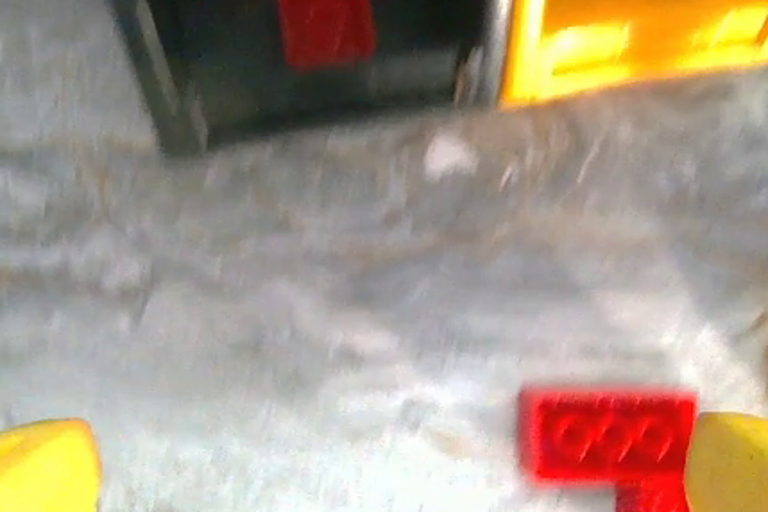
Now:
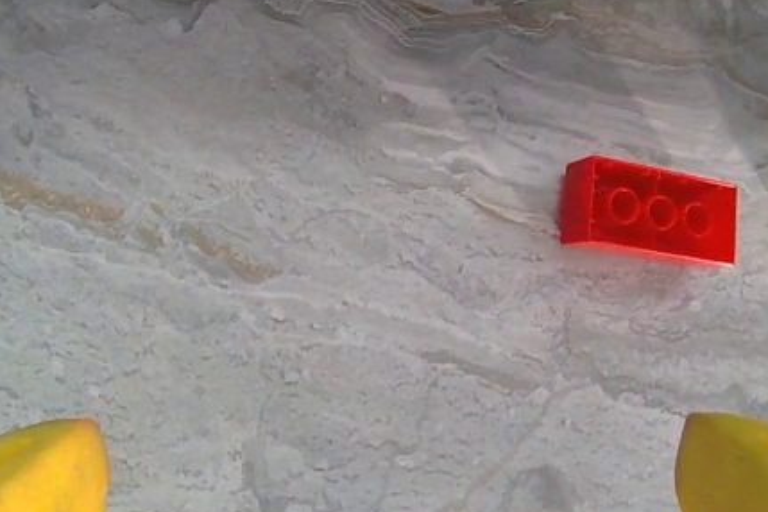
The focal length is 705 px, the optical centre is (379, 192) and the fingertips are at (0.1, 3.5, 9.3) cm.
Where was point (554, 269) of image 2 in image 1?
[515, 491]
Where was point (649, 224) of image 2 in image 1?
[603, 451]
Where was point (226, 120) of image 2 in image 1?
[182, 402]
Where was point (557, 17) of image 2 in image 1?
[502, 231]
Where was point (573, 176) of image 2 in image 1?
[525, 406]
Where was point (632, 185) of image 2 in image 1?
[584, 415]
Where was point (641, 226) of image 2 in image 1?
[595, 455]
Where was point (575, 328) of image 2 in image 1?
out of view
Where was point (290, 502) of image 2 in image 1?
out of view
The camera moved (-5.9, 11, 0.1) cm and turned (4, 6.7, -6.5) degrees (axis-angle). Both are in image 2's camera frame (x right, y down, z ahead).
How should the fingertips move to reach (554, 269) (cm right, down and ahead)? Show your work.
Same point in image 1: (515, 491)
Lens distortion: small
Corrected for the turn = (515, 491) rotated by (-4, -6.7, 6.5) degrees = (396, 556)
Parallax in y = 556 - 269 = 287 px
Pixels from centre = 556 - 192 = 364 px
Depth = (focal length · move down - pixels from centre · move ahead) / parallax = (705 · 11 - 364 · 0.1) / 287 = (7755 - 36.4) / 287 = 7718.6 / 287 = 26.9 cm
Right of the camera = (x - centre x) · depth / focal length = (554 - 379) · 26.9 / 705 = 6.7 cm
Down from the camera = (y - centre y) · depth / focal length = (269 - 192) · 26.9 / 705 = 2.9 cm
Offset = (right, down, depth) - fingertips = (6.7, 2.9, 26.9) - (0.1, 3.5, 9.3) = (6.6, -0.6, 17.6) cm
Between the fingers? no
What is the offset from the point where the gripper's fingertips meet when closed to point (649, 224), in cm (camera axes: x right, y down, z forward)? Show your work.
Same point in image 1: (603, 451)
Lens distortion: small
Corrected for the turn = (603, 451) rotated by (-4, -6.7, 6.5) degrees = (487, 520)
Parallax in y = 520 - 224 = 296 px
Pixels from centre = 520 - 192 = 328 px
Depth = (focal length · move down - pixels from centre · move ahead) / parallax = (705 · 11 - 328 · 0.1) / 296 = (7755 - 32.8) / 296 = 7722.2 / 296 = 26.1 cm
Right of the camera = (x - centre x) · depth / focal length = (649 - 379) · 26.1 / 705 = 10.0 cm
Down from the camera = (y - centre y) · depth / focal length = (224 - 192) · 26.1 / 705 = 1.2 cm
Offset = (right, down, depth) - fingertips = (10.0, 1.2, 26.1) - (0.1, 3.5, 9.3) = (9.9, -2.3, 16.8) cm
Between the fingers? no
